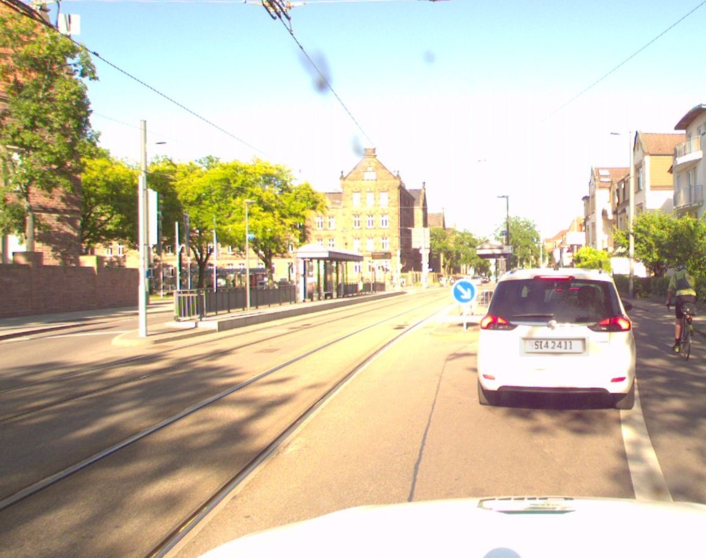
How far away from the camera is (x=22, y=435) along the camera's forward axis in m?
7.28

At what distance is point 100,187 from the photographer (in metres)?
67.4

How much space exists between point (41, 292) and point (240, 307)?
30.3 ft

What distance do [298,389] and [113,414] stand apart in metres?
2.16

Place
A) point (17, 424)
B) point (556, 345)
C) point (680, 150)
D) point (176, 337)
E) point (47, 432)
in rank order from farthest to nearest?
point (680, 150) > point (176, 337) > point (17, 424) > point (47, 432) > point (556, 345)

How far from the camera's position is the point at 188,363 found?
41.5 feet

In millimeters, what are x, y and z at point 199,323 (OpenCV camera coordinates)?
(-4132, 1306, 19536)

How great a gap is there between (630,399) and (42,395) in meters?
7.99

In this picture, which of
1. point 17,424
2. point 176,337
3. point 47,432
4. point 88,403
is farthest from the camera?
point 176,337

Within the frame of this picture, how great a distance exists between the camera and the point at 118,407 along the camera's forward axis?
27.8 ft

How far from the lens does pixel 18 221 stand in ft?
129

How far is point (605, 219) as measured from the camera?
2417 inches

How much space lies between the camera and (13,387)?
10847 millimetres

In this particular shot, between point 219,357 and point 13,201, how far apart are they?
34306 mm

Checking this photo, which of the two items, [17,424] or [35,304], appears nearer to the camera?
[17,424]

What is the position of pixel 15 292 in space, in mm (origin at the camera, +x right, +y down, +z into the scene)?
(-12871, 499, 28850)

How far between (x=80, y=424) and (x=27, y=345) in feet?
36.3

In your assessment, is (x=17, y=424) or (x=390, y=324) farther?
(x=390, y=324)

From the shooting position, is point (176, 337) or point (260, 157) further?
point (260, 157)

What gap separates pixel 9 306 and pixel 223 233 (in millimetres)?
27158

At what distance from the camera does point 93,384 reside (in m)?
10.5

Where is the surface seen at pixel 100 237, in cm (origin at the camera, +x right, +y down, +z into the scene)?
(-2332, -415, 6797)

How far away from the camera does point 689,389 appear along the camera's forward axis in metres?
7.01
